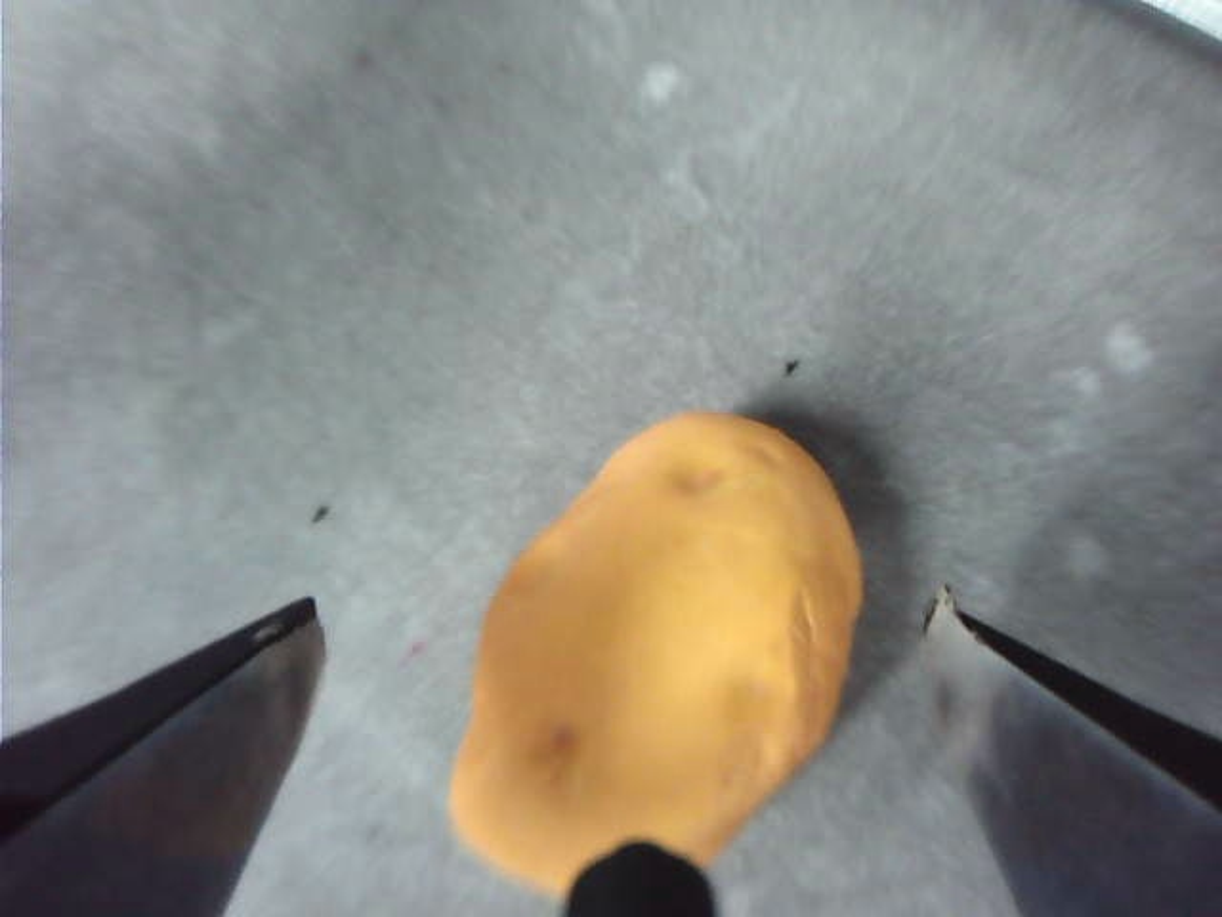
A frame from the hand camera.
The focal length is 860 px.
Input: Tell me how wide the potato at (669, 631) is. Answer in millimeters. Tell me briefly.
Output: The width of the potato at (669, 631) is 61 millimeters.
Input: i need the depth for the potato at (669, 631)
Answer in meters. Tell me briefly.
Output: The depth of the potato at (669, 631) is 0.140 meters.
